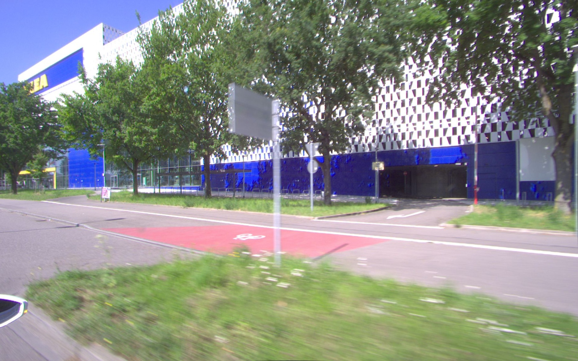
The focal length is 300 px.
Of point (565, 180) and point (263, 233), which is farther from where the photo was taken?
point (565, 180)

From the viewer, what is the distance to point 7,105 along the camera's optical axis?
38.2 meters

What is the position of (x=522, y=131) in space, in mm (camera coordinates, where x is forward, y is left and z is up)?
(27788, -21884, 4929)

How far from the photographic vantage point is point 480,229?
28.8 ft

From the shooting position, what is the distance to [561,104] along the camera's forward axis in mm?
13150

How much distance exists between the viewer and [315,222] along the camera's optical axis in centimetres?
1128

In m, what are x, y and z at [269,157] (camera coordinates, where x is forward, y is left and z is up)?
(37.10, 2.45, 3.48)

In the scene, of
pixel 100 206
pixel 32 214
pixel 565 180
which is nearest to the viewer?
pixel 565 180

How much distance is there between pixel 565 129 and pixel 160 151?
33.0 meters

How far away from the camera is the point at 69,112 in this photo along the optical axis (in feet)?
84.5

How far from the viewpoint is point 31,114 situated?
41.5m

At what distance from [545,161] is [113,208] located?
26.2 metres

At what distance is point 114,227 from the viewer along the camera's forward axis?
11.1 m

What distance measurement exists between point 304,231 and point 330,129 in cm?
899

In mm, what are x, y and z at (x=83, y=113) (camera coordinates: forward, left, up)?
(26063, 18179, 6118)

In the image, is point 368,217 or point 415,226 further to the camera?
point 368,217

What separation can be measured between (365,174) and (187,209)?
1937cm

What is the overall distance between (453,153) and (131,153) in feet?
104

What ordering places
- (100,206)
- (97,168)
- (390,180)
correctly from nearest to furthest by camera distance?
(100,206)
(390,180)
(97,168)

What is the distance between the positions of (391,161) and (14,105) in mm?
47164

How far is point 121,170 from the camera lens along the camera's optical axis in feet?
103

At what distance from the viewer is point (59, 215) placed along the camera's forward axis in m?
14.6

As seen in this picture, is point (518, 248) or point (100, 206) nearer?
point (518, 248)
